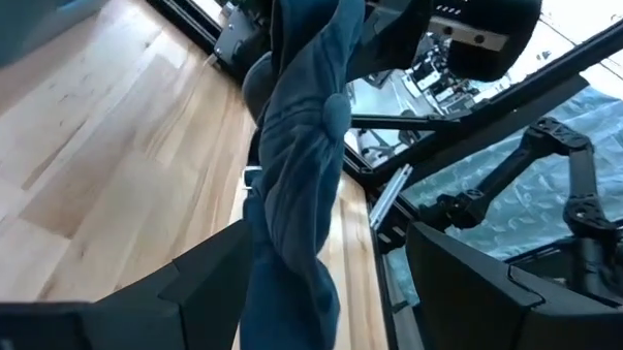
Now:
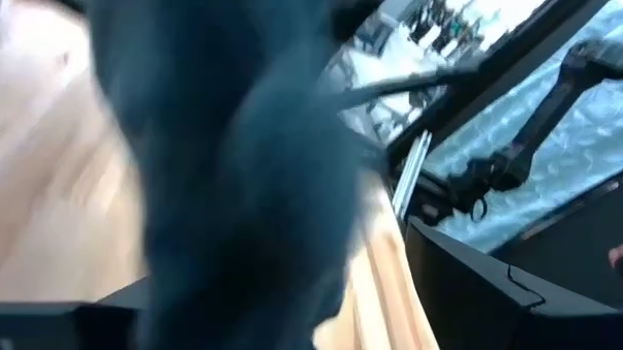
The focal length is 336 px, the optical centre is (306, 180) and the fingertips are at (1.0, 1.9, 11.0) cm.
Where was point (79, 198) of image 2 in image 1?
[151, 153]
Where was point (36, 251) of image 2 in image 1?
[120, 188]
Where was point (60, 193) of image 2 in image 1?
[140, 147]
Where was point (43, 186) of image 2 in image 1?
[131, 139]
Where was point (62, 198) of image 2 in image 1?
[141, 151]
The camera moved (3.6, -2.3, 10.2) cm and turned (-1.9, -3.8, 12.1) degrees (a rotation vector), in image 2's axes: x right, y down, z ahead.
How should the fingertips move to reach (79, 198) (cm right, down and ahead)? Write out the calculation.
In image 1: (151, 153)
Lens distortion: small
Corrected for the turn = (151, 153) rotated by (1.9, 3.8, -12.1) degrees = (174, 173)
Disparity in x = 174 - 79 = 95 px
Pixels from centre = 174 - 306 = -132 px
Depth = (focal length × move right - pixels from centre × move ahead) / disparity = (336 × 3.6 - (-132) × 10.2) / 95 = (1209.6 - (-1346.4)) / 95 = 2556 / 95 = 26.9 cm
Right of the camera ≈ -18.4 cm
Down from the camera ≈ 1.5 cm
From the fingertips = (right, down, depth) - fingertips = (-18.4, 1.5, 26.9) - (1.0, 1.9, 11.0) = (-19.4, -0.4, 15.9) cm
Is that point where the fingertips would close? no
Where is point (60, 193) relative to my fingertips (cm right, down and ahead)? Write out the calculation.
In image 1: (140, 147)
Lens distortion: small
Corrected for the turn = (140, 147) rotated by (1.9, 3.8, -12.1) degrees = (162, 169)
Disparity in x = 162 - 60 = 102 px
Pixels from centre = 162 - 306 = -144 px
Depth = (focal length × move right - pixels from centre × move ahead) / disparity = (336 × 3.6 - (-144) × 10.2) / 102 = (1209.6 - (-1468.8)) / 102 = 2678.4 / 102 = 26.3 cm
Right of the camera ≈ -19.5 cm
Down from the camera ≈ 1.0 cm
From the fingertips = (right, down, depth) - fingertips = (-19.5, 1.0, 26.3) - (1.0, 1.9, 11.0) = (-20.5, -0.9, 15.3) cm
Is that point where the fingertips would close? no
